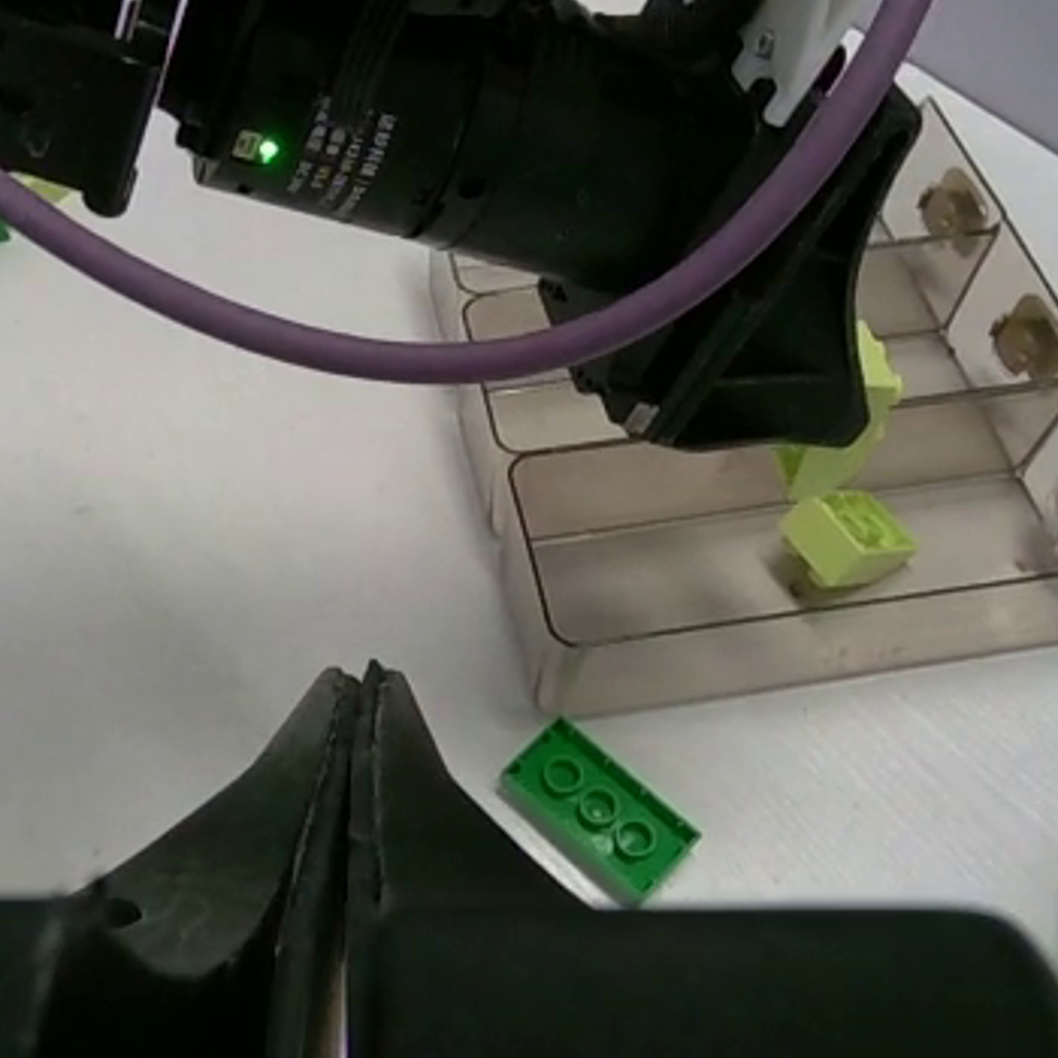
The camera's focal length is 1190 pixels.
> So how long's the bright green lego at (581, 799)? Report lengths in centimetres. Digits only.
6.4
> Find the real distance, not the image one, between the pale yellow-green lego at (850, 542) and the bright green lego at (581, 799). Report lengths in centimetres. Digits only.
13.6
